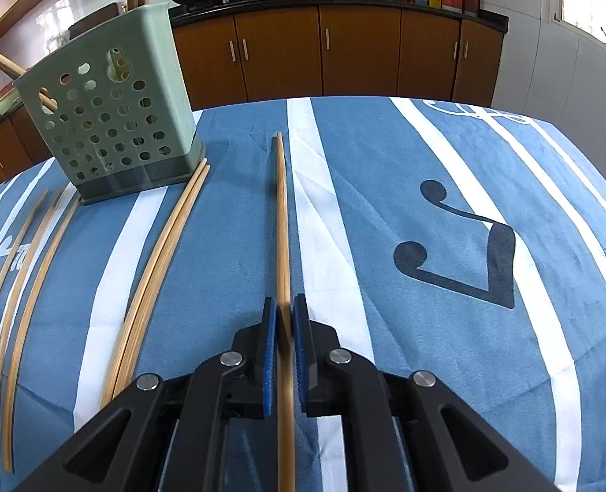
Between the point at 294,25 and the point at 288,84, the greater distance from the camera belongs to the point at 288,84.
Between the point at 284,15 and the point at 491,89, the one more in the foreground is the point at 284,15.
The point at 364,329 appears at a camera distance of one hundred twenty-five millimetres.
The distance between the lens and the point at 413,58 is one thousand ninety-five millimetres.
From the viewpoint of this photo, the point at 236,329 is one hundred twenty-eight millimetres away.
